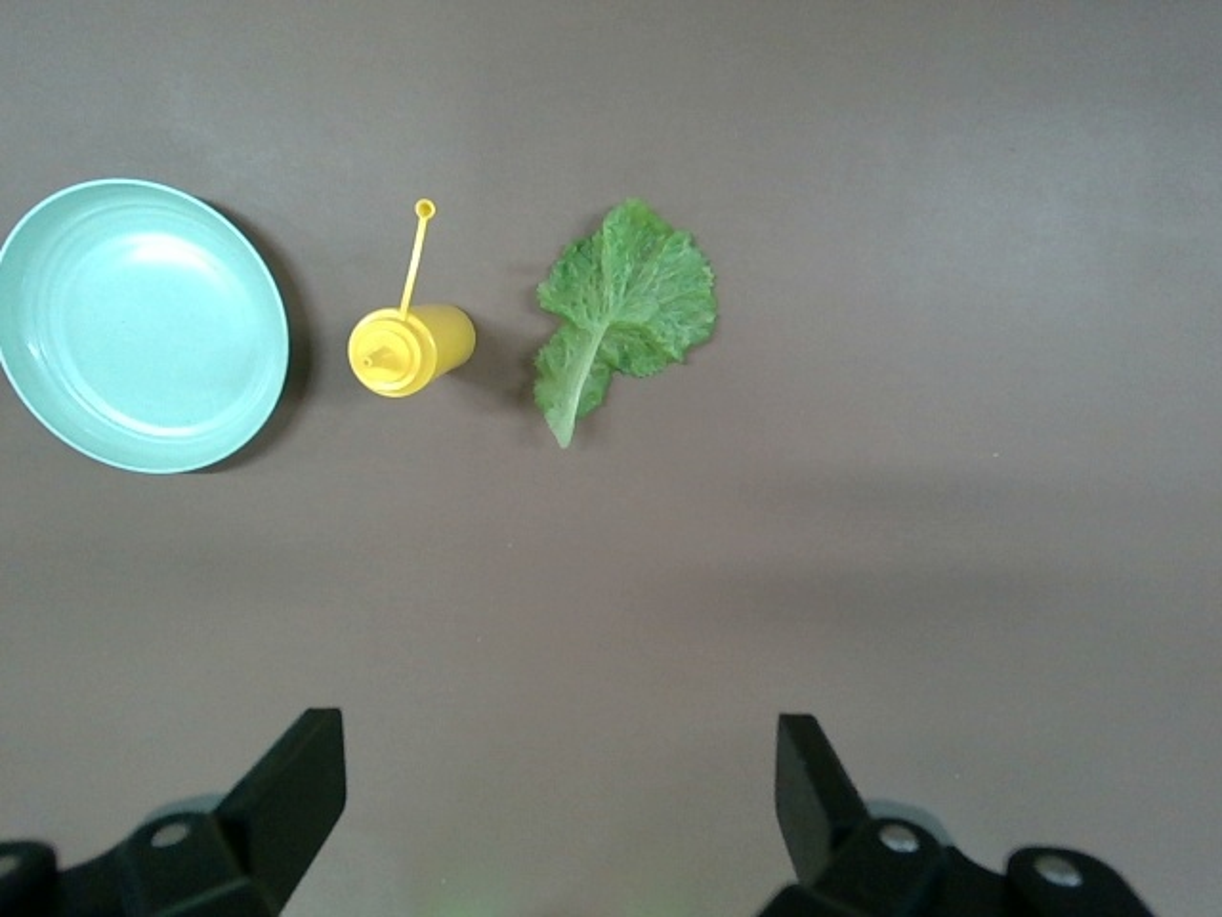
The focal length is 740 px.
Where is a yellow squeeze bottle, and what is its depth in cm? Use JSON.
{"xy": [407, 348], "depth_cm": 38.6}
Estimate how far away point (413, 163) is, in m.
0.508
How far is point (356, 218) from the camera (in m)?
0.515
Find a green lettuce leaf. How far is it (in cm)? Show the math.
Pixel: (621, 306)
Endpoints: (535, 368), (697, 247)
Span in the image = sqrt((697 - 535)^2 + (368 - 247)^2) = 202 px
Actual span ≈ 14.3 cm
Depth = focal length * actual span / span in the image = 740 * 14.3 / 202 = 52.4 cm
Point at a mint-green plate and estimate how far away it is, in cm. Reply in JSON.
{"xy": [144, 323], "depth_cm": 52.1}
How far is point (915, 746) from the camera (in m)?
0.622
